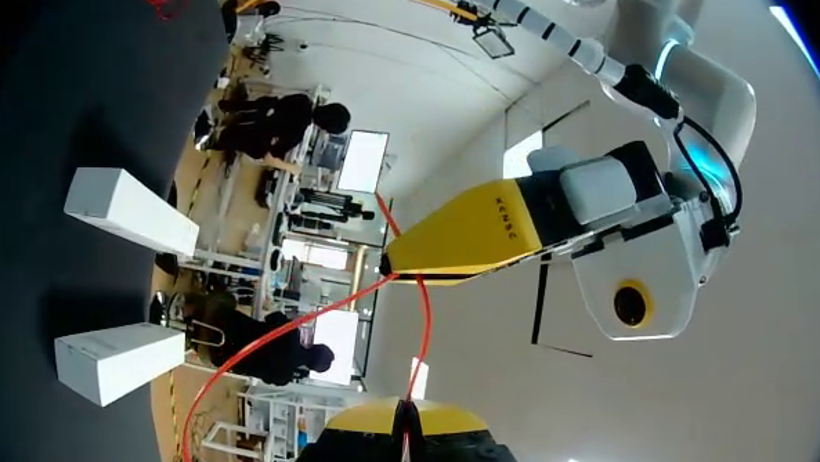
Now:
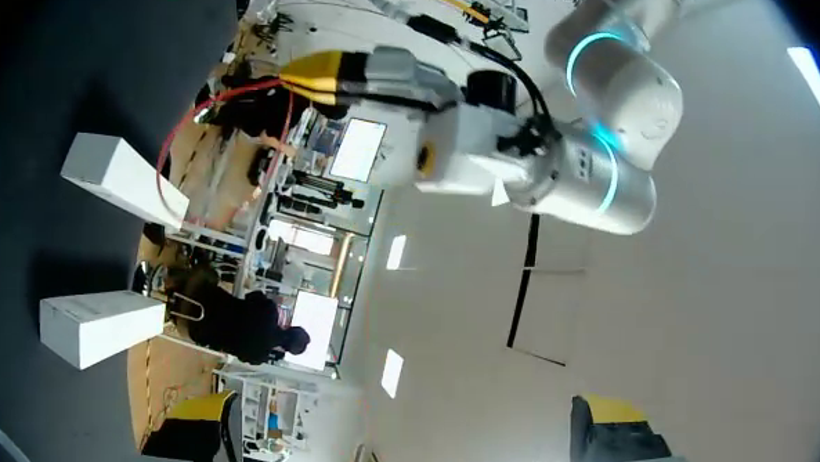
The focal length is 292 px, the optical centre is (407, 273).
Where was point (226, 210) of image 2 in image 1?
[237, 234]
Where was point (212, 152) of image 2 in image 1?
[217, 178]
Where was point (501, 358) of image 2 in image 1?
[528, 356]
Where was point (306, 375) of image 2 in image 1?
[332, 391]
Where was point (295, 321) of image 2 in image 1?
[317, 339]
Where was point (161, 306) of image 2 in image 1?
[180, 335]
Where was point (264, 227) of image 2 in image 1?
[278, 247]
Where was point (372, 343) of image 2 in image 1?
[396, 353]
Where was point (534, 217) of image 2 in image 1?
hidden
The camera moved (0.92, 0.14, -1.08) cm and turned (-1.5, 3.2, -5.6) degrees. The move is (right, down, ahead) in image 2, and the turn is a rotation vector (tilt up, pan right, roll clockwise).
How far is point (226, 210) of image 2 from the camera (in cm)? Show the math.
In image 1: (237, 234)
Lens distortion: too large to triangulate
Estimated depth: about 295.2 cm
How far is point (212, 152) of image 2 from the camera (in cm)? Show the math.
In image 1: (217, 178)
Lens distortion: too large to triangulate
Estimated depth: about 197.5 cm
